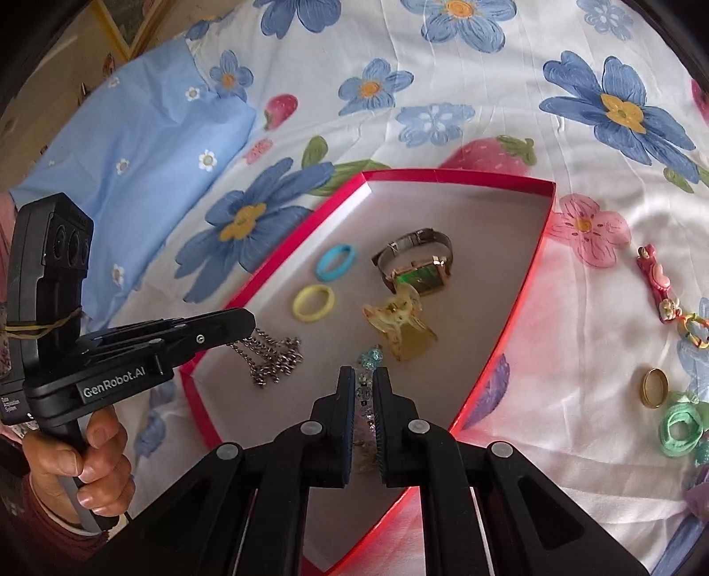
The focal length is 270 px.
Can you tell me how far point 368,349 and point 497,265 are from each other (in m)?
0.103

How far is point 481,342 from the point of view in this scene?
0.140 meters

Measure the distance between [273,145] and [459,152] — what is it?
1.232 ft

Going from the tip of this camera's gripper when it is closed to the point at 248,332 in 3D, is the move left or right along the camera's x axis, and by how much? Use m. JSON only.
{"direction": "left", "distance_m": 0.073}

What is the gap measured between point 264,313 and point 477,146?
29.5 cm

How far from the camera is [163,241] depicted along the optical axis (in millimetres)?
465

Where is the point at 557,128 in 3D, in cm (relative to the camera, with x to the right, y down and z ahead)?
(24.0, -21.2, 21.2)

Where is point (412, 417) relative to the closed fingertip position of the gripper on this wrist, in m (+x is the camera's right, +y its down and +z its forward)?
(0.017, 0.002, -0.043)

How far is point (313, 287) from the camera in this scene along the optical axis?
9.03 inches

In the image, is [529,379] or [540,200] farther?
[540,200]

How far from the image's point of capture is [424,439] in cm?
7.1

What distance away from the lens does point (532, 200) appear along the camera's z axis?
0.174 metres

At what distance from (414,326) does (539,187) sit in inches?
5.94

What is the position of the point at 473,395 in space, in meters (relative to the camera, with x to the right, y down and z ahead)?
(0.047, 0.038, 0.102)

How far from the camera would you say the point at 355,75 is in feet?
1.223

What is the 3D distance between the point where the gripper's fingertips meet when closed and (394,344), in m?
0.031

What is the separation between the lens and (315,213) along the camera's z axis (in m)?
0.268

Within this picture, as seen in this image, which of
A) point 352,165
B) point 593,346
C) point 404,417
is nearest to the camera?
point 404,417

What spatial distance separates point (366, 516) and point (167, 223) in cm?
61.2

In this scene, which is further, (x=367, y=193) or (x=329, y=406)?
(x=367, y=193)

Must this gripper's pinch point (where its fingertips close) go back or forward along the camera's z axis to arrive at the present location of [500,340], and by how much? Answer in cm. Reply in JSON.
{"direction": "back", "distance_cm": 2.2}

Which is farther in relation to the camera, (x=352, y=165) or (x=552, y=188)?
(x=352, y=165)

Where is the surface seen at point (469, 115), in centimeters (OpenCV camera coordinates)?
(14.7, -25.2, 28.1)

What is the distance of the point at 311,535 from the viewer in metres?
0.106

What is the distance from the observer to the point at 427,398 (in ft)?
0.441

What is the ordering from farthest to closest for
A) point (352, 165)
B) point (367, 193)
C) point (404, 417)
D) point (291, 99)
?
point (291, 99) → point (352, 165) → point (367, 193) → point (404, 417)

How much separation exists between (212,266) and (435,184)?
294mm
